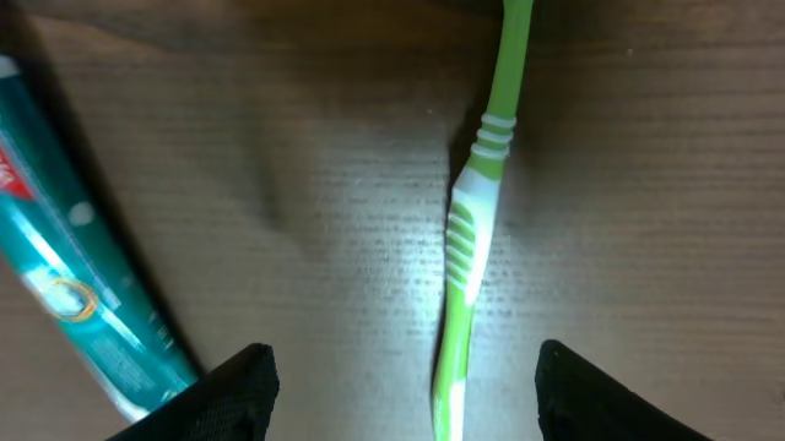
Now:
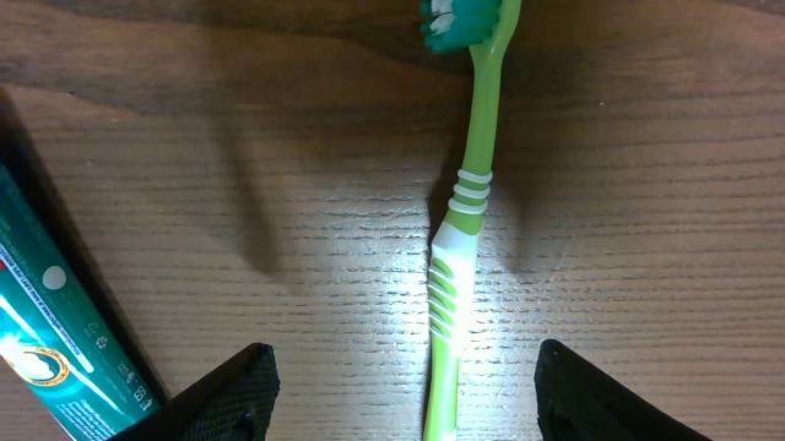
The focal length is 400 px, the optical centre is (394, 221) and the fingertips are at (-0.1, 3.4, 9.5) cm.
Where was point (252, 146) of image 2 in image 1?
[274, 87]
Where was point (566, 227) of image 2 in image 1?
[585, 179]
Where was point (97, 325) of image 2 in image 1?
[121, 264]
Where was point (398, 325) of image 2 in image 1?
[413, 274]
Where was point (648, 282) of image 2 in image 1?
[663, 239]
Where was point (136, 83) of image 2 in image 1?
[162, 18]
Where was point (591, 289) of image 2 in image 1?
[607, 244]
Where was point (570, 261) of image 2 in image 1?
[587, 215]
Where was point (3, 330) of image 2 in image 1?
[33, 261]
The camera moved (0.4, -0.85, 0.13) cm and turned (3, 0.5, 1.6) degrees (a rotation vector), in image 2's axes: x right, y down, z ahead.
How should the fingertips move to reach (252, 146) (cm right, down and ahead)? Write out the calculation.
In image 1: (274, 87)
Lens distortion: small
With the camera's turn undone = (274, 87) rotated by (-3, -0.5, -1.6) degrees = (269, 113)
Shift in y = 113 − 146 = -33 px
Pixels from centre = 113 − 221 = -108 px
Depth = (focal length × move down − pixels from centre × move ahead) ÷ shift = (400 × (-0.85) − (-108) × 0.13) ÷ (-33) = (-340 − (-14.04)) ÷ (-33) = -325.96 ÷ (-33) = 9.9 cm
Right of the camera = (x − centre x) × depth ÷ focal length = (252 − 394) × 9.9 ÷ 400 = -3.5 cm
Down from the camera = (y − centre y) × depth ÷ focal length = (146 − 221) × 9.9 ÷ 400 = -1.9 cm
From the fingertips = (right, down, depth) − fingertips = (-3.5, -1.9, 9.9) − (-0.1, 3.4, 9.5) = (-3.4, -5.3, 0.4) cm
Would closing now pinch that exact spot? no
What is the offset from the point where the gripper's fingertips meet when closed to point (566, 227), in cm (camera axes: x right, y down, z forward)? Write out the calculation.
In image 1: (585, 179)
Lens distortion: small
With the camera's turn undone = (585, 179) rotated by (-3, -0.5, -1.6) degrees = (579, 195)
Shift in y = 195 − 227 = -32 px
Pixels from centre = 195 − 221 = -26 px
Depth = (focal length × move down − pixels from centre × move ahead) ÷ shift = (400 × (-0.85) − (-26) × 0.13) ÷ (-32) = (-340 − (-3.38)) ÷ (-32) = -336.62 ÷ (-32) = 10.5 cm
Right of the camera = (x − centre x) × depth ÷ focal length = (566 − 394) × 10.5 ÷ 400 = 4.5 cm
Down from the camera = (y − centre y) × depth ÷ focal length = (227 − 221) × 10.5 ÷ 400 = 0.2 cm
From the fingertips = (right, down, depth) − fingertips = (4.5, 0.2, 10.5) − (-0.1, 3.4, 9.5) = (4.6, -3.2, 1.0) cm
Would closing now pinch that exact spot? no
